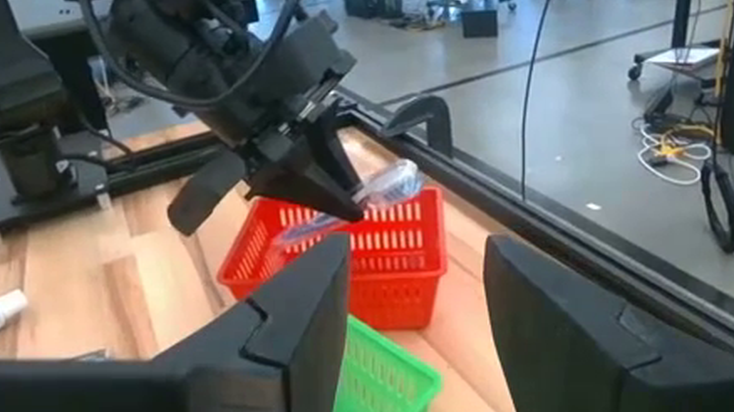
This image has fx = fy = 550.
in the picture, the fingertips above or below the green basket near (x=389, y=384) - above
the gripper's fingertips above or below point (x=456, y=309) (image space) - above
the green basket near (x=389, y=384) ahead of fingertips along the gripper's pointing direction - 13.9 cm
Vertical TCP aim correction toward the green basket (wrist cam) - down
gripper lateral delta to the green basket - left: 0.4 cm
